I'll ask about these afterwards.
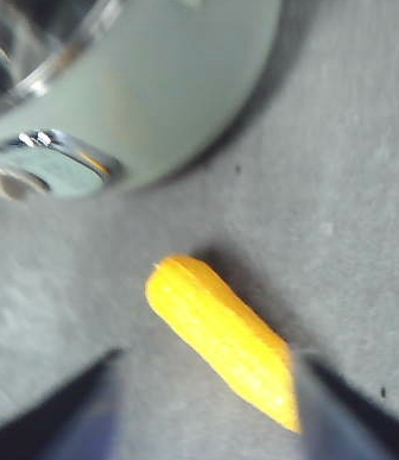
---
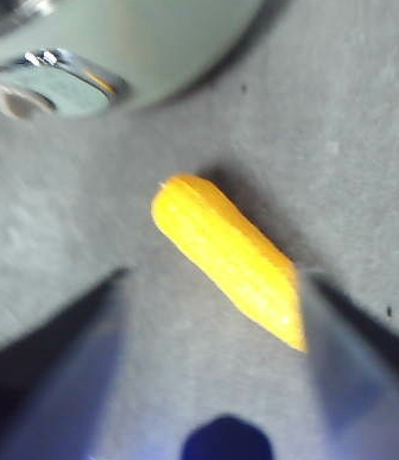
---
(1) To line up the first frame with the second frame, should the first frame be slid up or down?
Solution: Up.
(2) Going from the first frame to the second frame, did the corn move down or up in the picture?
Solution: Up.
